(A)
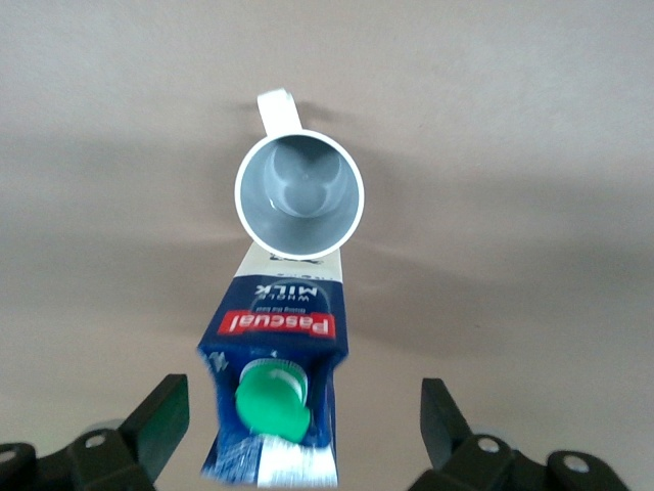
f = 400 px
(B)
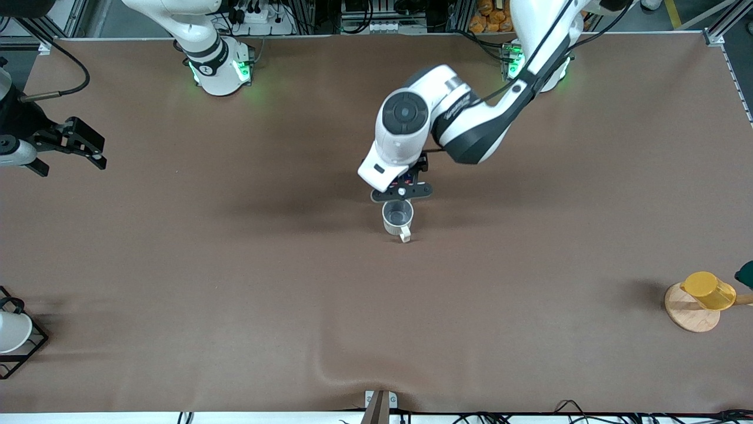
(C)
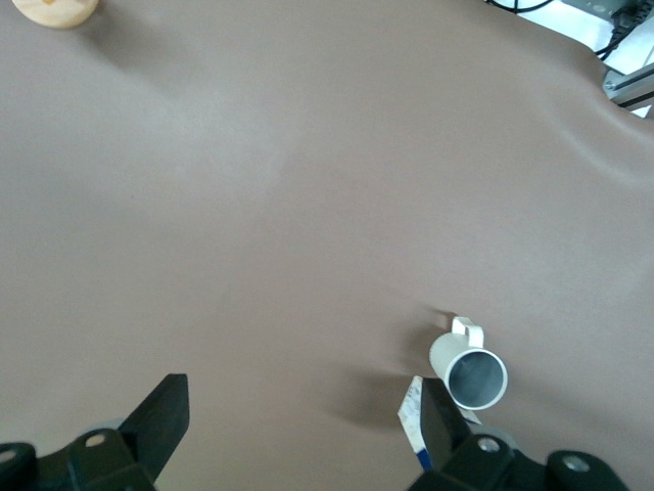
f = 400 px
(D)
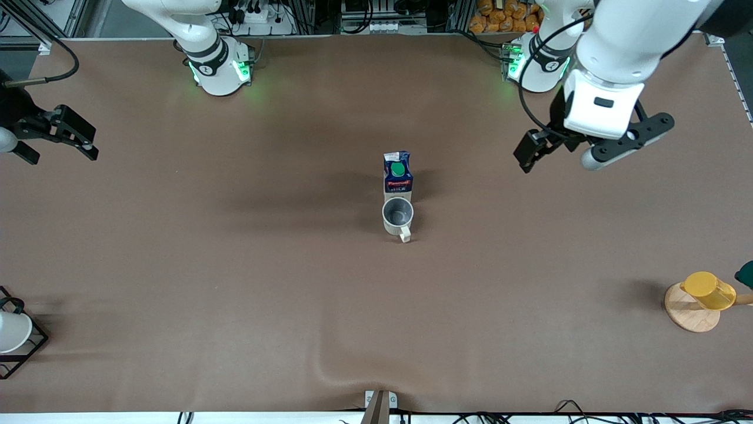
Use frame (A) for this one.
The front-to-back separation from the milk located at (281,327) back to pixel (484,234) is 162 mm.
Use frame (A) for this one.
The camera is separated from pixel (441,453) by 122 mm.
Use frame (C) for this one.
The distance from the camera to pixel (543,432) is 630 mm.
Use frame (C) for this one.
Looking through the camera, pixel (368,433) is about 630 mm away.
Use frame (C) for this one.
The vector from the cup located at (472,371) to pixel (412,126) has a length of 386 mm.
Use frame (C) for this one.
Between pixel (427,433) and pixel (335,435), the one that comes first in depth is pixel (427,433).
